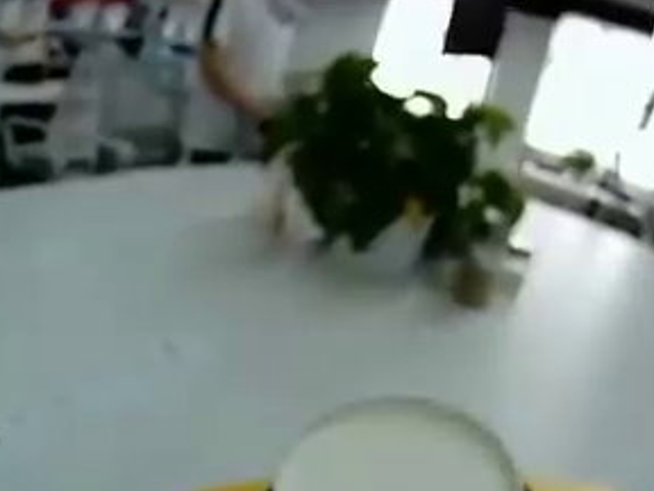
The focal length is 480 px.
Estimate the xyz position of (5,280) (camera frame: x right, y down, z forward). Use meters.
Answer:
(-0.383, 0.034, 0.479)

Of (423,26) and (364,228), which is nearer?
(364,228)

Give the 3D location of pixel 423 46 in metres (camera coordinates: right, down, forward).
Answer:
(1.051, -2.287, 5.135)

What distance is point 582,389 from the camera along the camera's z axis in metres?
0.498

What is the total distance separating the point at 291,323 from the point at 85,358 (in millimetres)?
231

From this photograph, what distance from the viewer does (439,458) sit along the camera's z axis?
94mm

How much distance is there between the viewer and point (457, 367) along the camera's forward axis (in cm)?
50.8

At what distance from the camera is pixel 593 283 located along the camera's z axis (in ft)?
3.029

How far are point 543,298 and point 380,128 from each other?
0.436m

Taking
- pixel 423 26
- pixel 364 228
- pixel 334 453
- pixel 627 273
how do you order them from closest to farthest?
1. pixel 334 453
2. pixel 364 228
3. pixel 627 273
4. pixel 423 26

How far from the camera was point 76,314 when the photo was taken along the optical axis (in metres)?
0.455

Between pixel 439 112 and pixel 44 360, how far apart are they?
1.810 ft

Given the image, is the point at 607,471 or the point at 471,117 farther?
the point at 471,117

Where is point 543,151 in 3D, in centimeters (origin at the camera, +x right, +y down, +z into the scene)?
(223.6, -101.5, 463.2)

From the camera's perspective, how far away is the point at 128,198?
84.3 centimetres

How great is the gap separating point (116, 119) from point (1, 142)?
2.182ft

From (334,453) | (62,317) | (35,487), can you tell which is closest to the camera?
(334,453)

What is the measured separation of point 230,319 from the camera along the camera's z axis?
1.693ft

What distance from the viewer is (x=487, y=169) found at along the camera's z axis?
634mm

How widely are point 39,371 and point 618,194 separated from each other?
3194 millimetres

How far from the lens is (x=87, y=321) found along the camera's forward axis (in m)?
0.447

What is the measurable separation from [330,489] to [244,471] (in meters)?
0.258

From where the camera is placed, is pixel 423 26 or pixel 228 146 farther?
pixel 423 26
